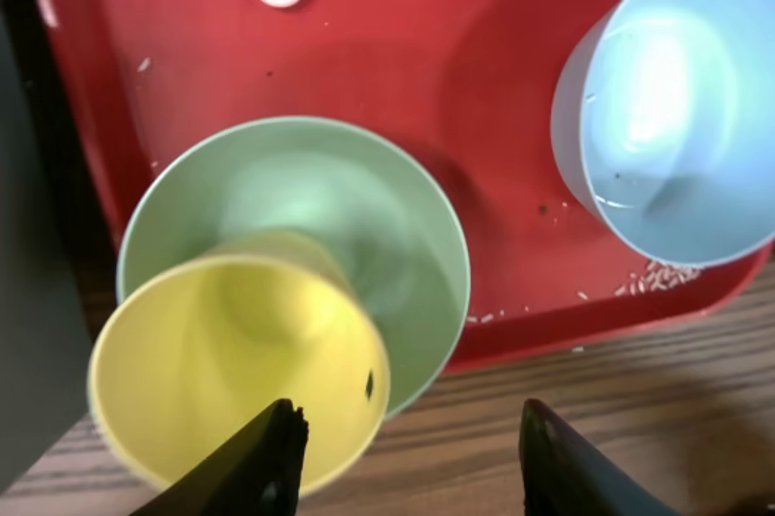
Shift needed to aim at the mint-green bowl @ (368,215), excluding any forward motion (mm)? Tell me briefly. Slide 18 millimeters left and 2 millimeters up.
the small yellow cup @ (240,366) less than 200 millimeters from the end effector fingertips Yes.
What is the forward (approach-axis) distance from the jaw tips to the mint-green bowl @ (368,215) (mm)? Tell me briefly. 115 millimeters or so.
